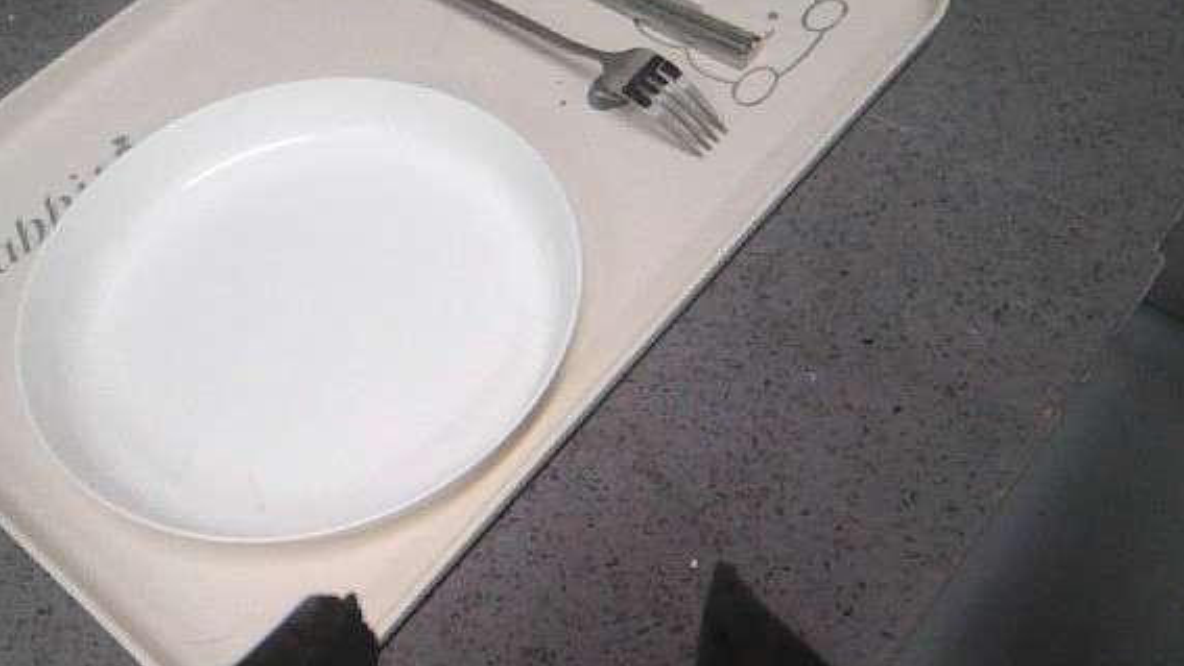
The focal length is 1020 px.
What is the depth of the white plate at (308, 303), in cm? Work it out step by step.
Actual span ≈ 18.3 cm
Opposite edges: (26, 401), (573, 219)
Apparent span = √((573 − 26)² + (401 − 219)²) = 576 px
Depth = focal length × actual span ÷ apparent span = 1020 × 18.3 ÷ 576 = 32.4 cm
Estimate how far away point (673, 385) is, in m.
0.327
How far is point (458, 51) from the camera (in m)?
0.409
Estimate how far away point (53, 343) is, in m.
0.338
